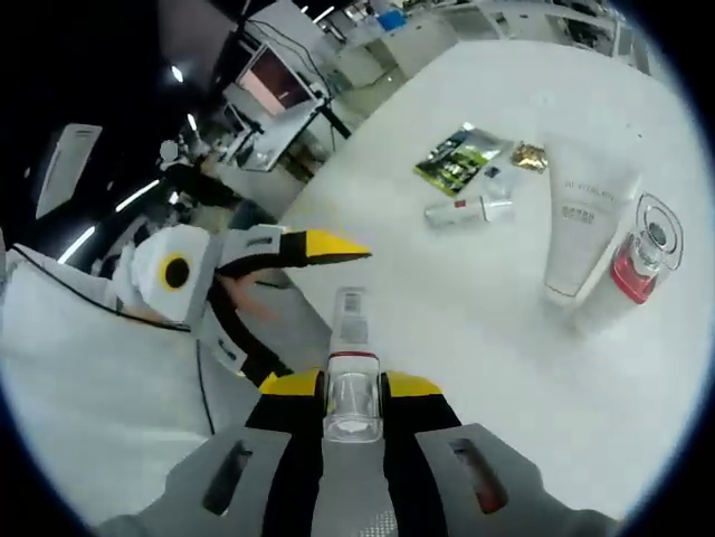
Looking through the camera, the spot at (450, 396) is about 0.21 m away.
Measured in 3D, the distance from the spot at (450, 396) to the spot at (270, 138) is 0.78 m.
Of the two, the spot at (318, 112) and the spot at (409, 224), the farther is the spot at (318, 112).
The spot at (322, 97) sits 0.54 m from the camera.
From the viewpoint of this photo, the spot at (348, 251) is 0.17 m away.
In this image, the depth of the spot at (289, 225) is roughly 0.56 m.
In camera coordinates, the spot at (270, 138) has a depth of 0.63 m.
